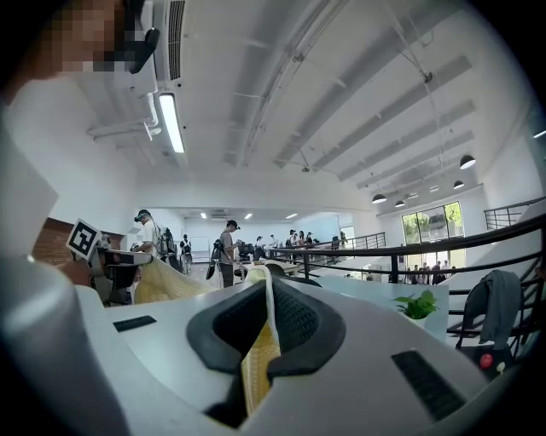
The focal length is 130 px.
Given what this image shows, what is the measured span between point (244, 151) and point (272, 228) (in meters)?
4.024

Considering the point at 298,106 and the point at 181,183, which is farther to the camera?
the point at 181,183

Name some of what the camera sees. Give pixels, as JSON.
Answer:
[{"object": "fabric", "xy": [257, 362]}]

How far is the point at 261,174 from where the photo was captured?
3867mm

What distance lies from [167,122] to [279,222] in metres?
5.533

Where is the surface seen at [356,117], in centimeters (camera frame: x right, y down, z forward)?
(205.3, -236.7, 233.6)

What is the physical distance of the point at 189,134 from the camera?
2.208 meters

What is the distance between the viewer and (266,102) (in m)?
1.721

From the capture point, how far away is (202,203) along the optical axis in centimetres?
306.8

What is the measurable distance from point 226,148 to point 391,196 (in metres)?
7.637

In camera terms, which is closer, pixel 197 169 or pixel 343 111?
pixel 343 111

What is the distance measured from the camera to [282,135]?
9.383ft

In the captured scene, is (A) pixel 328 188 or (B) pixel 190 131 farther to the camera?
(A) pixel 328 188

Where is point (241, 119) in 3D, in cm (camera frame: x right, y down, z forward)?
(-57.1, -190.1, 217.5)

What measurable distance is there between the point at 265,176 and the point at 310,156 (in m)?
1.615

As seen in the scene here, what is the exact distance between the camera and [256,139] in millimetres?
2553

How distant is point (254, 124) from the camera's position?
2179mm

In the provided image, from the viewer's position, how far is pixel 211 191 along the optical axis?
3210 millimetres
